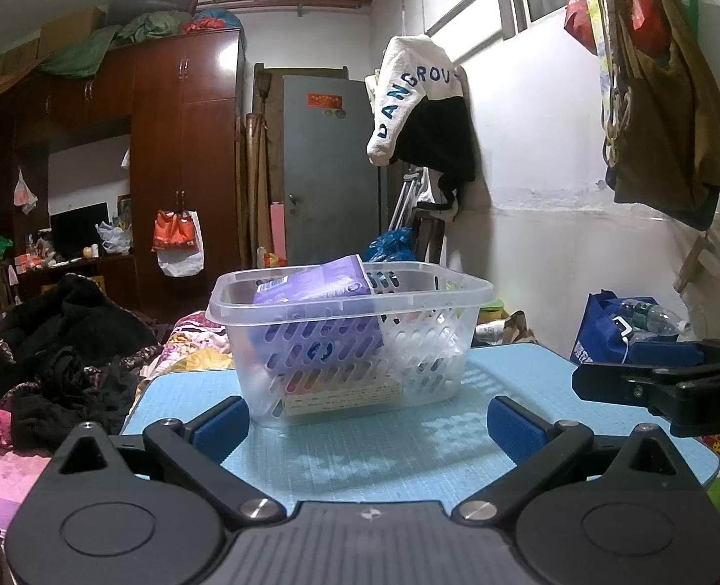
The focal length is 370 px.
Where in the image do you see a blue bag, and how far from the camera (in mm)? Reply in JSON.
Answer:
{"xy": [611, 330], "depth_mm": 676}

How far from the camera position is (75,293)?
1090 millimetres

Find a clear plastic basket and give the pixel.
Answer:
(417, 360)

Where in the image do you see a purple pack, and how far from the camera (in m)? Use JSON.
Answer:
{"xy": [318, 291], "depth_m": 0.341}

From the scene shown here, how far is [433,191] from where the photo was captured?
5.093ft

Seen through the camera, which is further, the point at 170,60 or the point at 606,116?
the point at 170,60

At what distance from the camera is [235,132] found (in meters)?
2.25

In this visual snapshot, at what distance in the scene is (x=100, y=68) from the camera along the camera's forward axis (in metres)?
1.81

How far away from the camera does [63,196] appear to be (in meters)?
2.37

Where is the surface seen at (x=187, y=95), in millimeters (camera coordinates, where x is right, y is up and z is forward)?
(-1176, 1365, 2070)

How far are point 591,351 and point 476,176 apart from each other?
96.5 cm

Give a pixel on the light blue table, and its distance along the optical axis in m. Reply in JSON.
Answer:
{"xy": [368, 459], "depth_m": 0.297}

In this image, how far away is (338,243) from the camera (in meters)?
2.87

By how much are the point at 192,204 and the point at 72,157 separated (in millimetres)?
1495

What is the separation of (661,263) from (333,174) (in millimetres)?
2418

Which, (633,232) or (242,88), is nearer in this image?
(633,232)

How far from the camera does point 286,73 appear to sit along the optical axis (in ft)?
8.66

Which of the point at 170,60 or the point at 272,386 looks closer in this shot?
the point at 272,386

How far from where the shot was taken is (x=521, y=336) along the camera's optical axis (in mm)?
1181

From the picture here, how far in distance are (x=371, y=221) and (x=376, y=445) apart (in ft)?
8.81

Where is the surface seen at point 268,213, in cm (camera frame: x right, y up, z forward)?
(-70.5, 61.2, 274.1)
